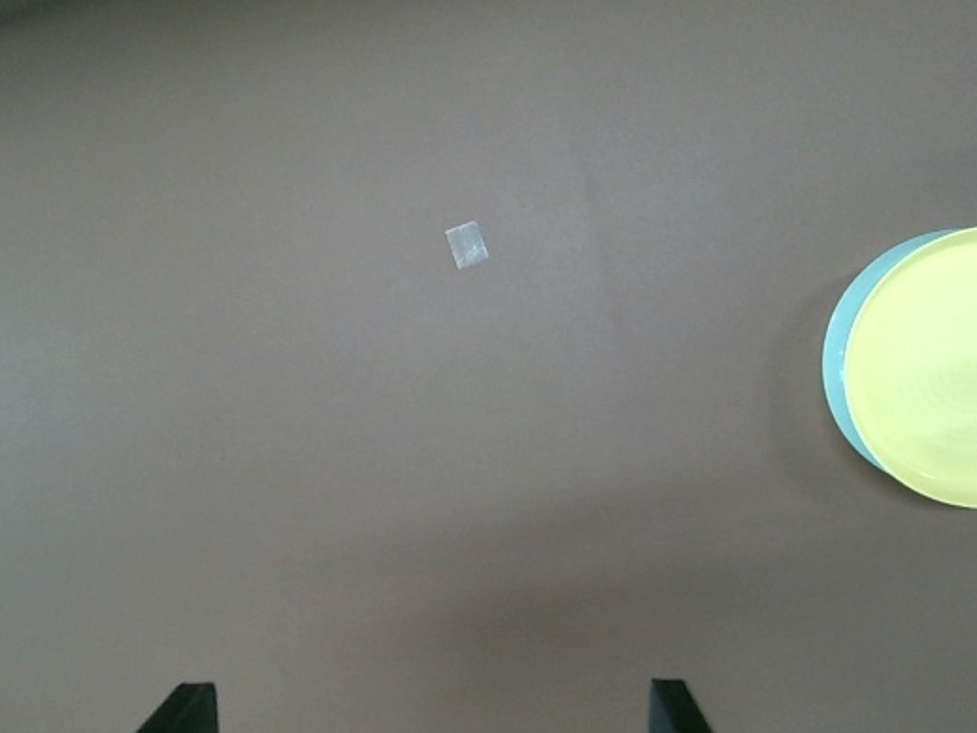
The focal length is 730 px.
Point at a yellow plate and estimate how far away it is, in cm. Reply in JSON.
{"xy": [960, 351], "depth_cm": 48.6}
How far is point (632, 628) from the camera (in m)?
0.550
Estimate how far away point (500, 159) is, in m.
0.527
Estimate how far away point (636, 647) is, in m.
0.551
